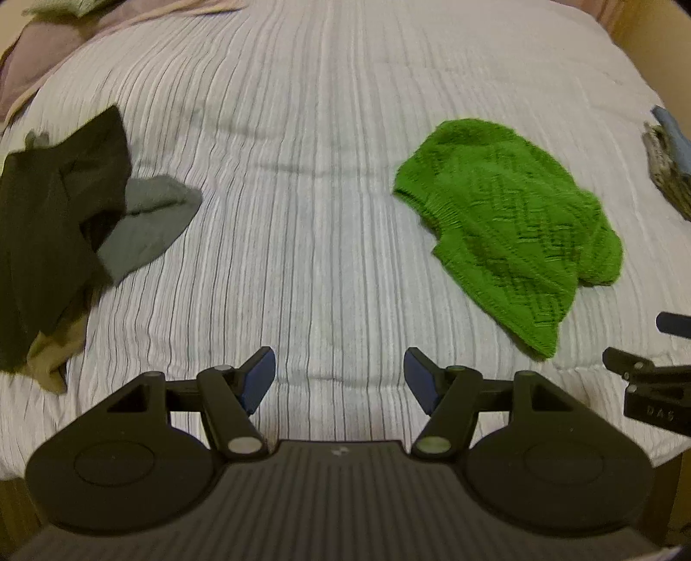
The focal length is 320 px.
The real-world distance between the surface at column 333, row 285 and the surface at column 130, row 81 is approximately 47.1 cm.
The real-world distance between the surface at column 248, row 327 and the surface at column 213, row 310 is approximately 4.4 cm.
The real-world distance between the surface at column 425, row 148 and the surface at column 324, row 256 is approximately 21.8 cm.
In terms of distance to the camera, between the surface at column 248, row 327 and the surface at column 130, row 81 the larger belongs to the surface at column 130, row 81.
